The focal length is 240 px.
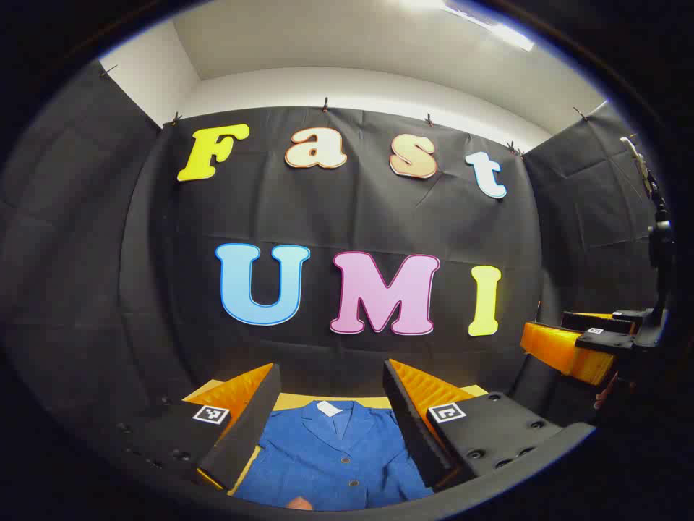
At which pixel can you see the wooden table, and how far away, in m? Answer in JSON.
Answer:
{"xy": [366, 402], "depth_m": 0.709}

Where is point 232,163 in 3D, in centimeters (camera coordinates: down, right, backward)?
(-42.5, -43.0, -73.6)

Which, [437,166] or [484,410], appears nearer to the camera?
[484,410]

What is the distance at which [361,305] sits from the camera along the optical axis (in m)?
0.748

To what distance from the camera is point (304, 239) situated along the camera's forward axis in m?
0.747

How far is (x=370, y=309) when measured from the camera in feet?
2.442

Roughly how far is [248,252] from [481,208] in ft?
2.983

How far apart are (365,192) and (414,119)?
0.515 m

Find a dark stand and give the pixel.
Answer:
(659, 245)

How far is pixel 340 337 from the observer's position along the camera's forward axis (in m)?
0.739

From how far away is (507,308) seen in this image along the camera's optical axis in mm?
783

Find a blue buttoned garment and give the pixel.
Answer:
(332,456)

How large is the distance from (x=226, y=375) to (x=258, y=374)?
2.729 feet

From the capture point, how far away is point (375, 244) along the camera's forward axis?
0.762m

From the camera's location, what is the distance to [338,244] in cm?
75.4

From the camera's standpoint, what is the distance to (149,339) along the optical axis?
0.618 meters

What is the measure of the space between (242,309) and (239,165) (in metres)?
0.603

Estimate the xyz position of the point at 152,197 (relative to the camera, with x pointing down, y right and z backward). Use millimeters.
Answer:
(-316, -812, -688)

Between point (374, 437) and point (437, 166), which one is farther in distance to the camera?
point (437, 166)
